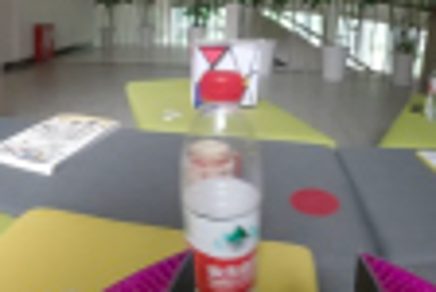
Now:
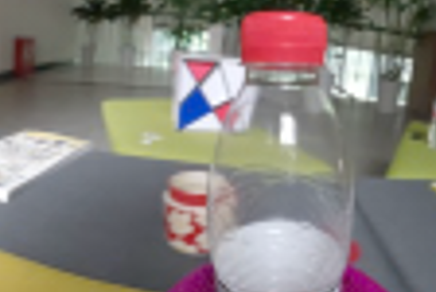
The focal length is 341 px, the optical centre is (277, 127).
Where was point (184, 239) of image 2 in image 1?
hidden
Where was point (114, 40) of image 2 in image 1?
[133, 21]
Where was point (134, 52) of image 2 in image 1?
[153, 31]
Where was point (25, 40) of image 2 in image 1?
[44, 27]
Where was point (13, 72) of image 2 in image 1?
[34, 58]
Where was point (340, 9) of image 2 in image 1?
out of view
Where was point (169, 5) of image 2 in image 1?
out of view
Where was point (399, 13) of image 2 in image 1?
out of view
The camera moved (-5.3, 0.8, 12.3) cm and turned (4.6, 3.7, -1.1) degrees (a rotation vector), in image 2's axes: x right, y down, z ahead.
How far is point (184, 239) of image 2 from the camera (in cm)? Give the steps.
Same point in image 1: hidden, so can't triangulate
Depth by eye ~ 41.0 cm
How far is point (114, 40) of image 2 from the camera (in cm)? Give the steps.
Same point in image 1: (133, 21)
Lens distortion: too large to triangulate
Depth by eye ~ 597.3 cm
